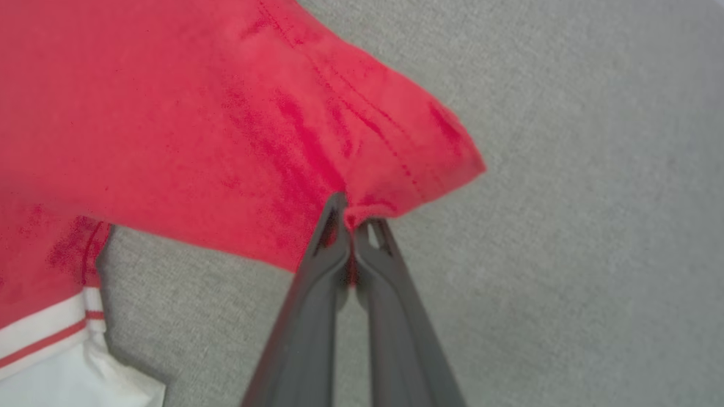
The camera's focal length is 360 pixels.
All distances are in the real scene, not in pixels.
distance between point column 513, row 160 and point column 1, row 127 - 0.25m
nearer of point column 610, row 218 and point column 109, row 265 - point column 109, row 265
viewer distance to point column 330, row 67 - 0.17m
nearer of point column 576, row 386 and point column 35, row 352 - point column 35, row 352
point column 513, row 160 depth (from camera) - 0.19m
